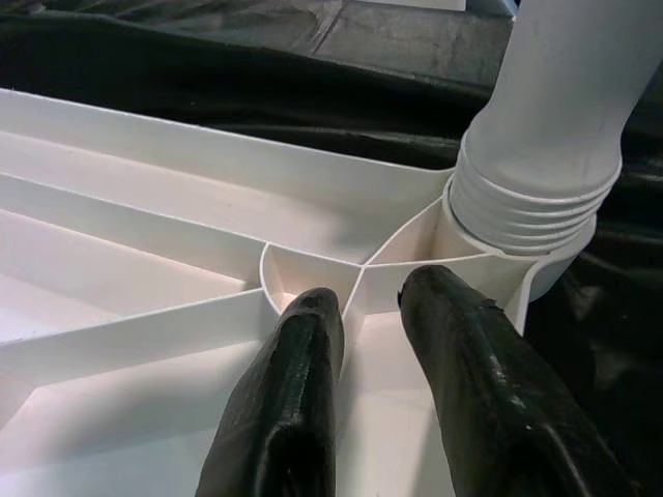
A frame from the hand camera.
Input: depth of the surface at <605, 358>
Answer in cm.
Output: 19.8 centimetres
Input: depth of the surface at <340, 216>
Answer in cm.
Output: 25.7 centimetres
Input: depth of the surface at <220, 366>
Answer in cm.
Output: 17.4 centimetres
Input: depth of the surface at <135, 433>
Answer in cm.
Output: 16.5 centimetres
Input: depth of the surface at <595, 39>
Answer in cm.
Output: 11.5 centimetres
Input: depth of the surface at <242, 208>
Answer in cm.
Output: 26.8 centimetres
